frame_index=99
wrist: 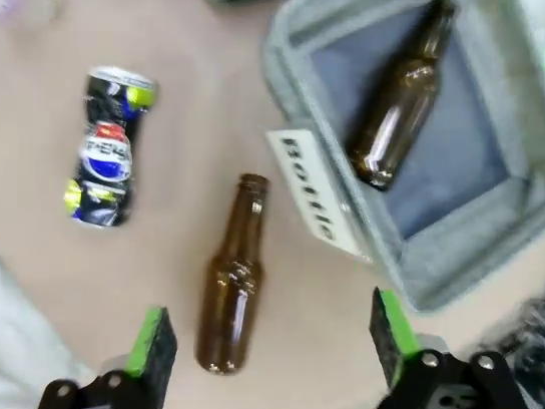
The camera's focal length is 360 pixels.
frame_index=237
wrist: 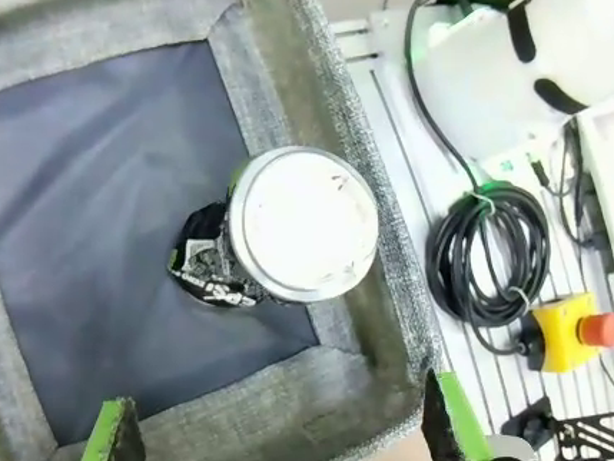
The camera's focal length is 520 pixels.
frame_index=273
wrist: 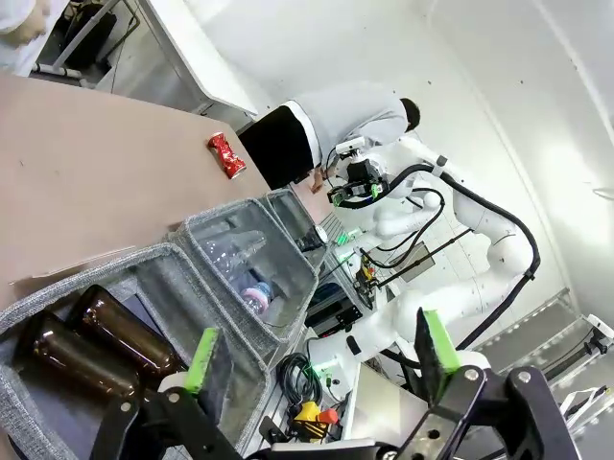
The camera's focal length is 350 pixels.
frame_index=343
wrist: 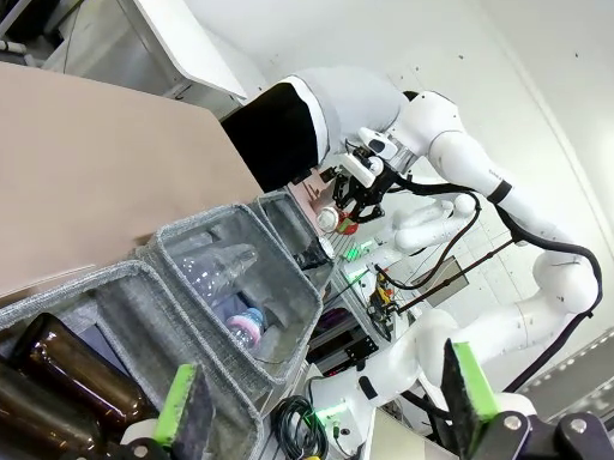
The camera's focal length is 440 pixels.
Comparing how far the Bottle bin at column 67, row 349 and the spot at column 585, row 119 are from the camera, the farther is the spot at column 585, row 119.
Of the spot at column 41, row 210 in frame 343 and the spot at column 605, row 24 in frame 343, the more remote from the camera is the spot at column 605, row 24 in frame 343.
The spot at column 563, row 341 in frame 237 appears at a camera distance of 50.6cm.
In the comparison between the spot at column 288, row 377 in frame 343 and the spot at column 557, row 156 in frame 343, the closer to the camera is the spot at column 288, row 377 in frame 343.
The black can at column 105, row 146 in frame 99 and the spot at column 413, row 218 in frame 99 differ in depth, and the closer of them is the black can at column 105, row 146 in frame 99.
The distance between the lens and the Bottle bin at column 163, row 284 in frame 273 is 41.0cm.
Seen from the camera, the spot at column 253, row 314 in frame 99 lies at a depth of 32.6cm.
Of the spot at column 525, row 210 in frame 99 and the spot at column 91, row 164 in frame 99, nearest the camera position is the spot at column 91, row 164 in frame 99.
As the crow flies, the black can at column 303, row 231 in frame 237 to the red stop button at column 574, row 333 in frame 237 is 45.3cm.
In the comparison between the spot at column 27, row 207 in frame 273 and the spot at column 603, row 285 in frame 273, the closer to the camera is the spot at column 27, row 207 in frame 273.
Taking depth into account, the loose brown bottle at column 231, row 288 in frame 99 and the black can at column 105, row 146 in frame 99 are 15.9cm apart.
